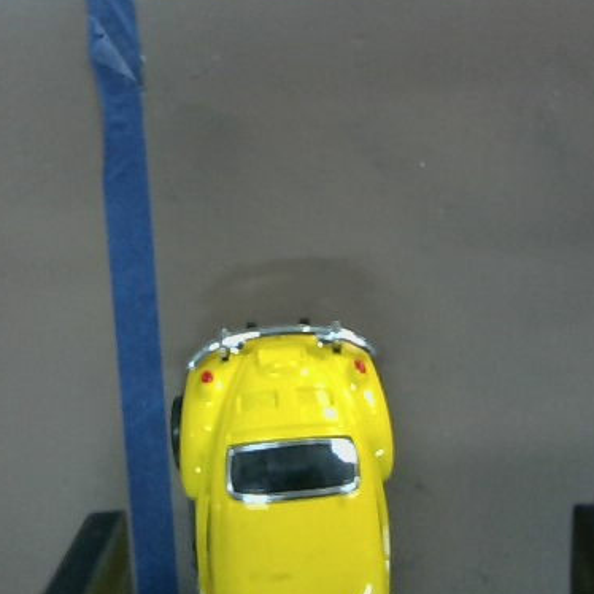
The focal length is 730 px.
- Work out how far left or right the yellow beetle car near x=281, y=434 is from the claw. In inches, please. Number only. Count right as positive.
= -0.5
